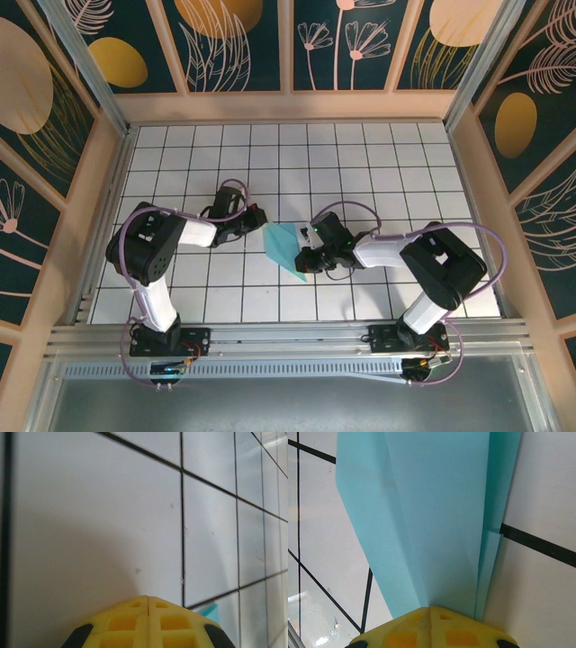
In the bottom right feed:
[request] Is it more than 30 cm from the camera to the spot at (332, 464)?
Options: No | Yes
[reply] No
[request] Need the camera-distance difference: the spot at (350, 508) minus the spot at (441, 451).
Options: 1.1 cm | 2.3 cm | 4.7 cm
[reply] 4.7 cm
[request] what's the real distance the paper plane at (437, 491) to the spot at (332, 464)
Options: 8.3 cm | 4.2 cm | 11.8 cm | 5.9 cm
[reply] 8.3 cm
